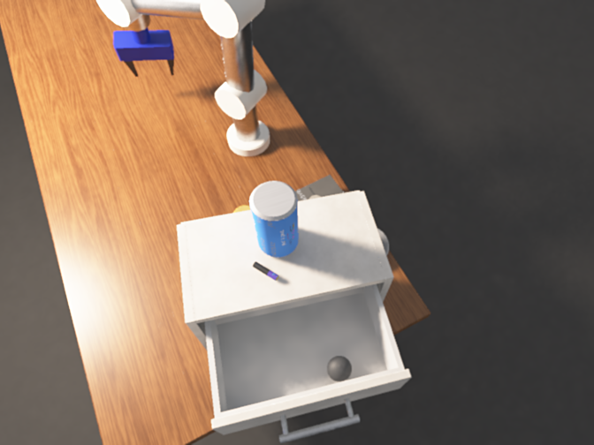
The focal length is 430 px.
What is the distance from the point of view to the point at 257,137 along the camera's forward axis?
1209 millimetres

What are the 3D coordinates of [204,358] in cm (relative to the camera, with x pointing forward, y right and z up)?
(94.2, -19.7, -29.4)

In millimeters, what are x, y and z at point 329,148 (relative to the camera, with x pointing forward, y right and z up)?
(2271, 172, 391)

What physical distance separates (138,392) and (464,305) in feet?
4.55

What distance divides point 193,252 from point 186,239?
0.086 ft

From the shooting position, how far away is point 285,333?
73.1 centimetres

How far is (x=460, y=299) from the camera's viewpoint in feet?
6.00

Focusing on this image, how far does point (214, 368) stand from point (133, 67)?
91.2cm

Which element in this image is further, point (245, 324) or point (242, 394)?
point (245, 324)

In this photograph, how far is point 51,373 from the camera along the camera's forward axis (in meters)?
1.72

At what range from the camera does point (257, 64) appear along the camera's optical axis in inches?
56.00

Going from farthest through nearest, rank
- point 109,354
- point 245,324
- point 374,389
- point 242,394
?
1. point 109,354
2. point 245,324
3. point 242,394
4. point 374,389

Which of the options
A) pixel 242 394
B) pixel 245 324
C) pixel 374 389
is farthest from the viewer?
pixel 245 324

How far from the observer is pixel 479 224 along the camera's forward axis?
2020 millimetres

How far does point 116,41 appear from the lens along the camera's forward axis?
110.8cm

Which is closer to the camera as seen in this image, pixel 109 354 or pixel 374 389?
pixel 374 389

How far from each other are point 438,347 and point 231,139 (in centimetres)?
118.4

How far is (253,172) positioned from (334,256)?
1.880 ft

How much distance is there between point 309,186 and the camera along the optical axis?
1.09m

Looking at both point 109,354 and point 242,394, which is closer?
point 242,394

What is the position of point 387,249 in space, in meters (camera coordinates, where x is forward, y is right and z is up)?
(1.035, 0.221, -0.066)

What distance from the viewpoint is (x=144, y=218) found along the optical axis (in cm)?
112.5

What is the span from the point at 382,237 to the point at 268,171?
1.203 ft
